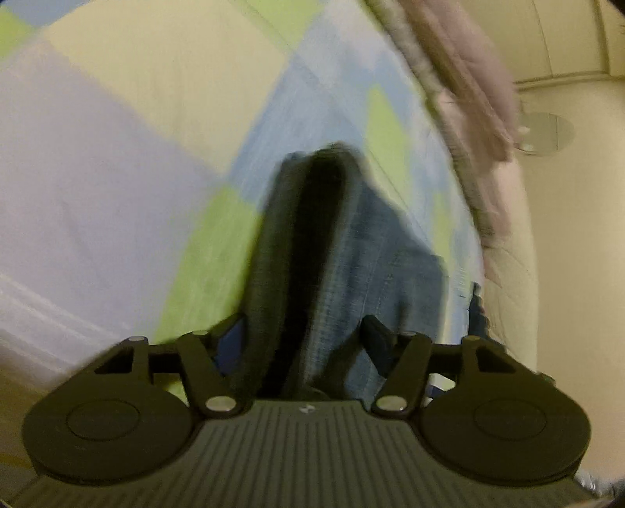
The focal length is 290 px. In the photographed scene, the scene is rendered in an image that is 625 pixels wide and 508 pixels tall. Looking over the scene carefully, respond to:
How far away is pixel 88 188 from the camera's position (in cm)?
10.2

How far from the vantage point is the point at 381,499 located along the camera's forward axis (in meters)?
0.04

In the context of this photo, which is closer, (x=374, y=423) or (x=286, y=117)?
(x=374, y=423)

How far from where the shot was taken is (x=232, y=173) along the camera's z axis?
177 millimetres

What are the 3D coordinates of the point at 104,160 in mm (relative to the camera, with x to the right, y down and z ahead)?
(-95, -43, 109)

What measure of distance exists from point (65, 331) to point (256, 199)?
0.459 ft

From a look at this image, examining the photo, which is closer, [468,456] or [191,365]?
[468,456]

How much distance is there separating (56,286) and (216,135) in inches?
5.06

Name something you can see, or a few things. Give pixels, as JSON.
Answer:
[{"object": "jeans", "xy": [374, 250]}]

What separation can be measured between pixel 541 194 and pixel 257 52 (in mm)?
1671

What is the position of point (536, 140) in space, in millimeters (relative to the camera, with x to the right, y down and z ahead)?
(1460, -717, 1350)

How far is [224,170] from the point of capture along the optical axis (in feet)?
0.56

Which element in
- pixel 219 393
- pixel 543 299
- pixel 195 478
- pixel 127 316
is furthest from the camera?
pixel 543 299

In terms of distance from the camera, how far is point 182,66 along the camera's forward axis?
0.488 ft

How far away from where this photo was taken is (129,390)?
59 millimetres

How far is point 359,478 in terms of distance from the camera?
4.0 centimetres

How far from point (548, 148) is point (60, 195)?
2.08m

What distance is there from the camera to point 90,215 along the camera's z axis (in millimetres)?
103
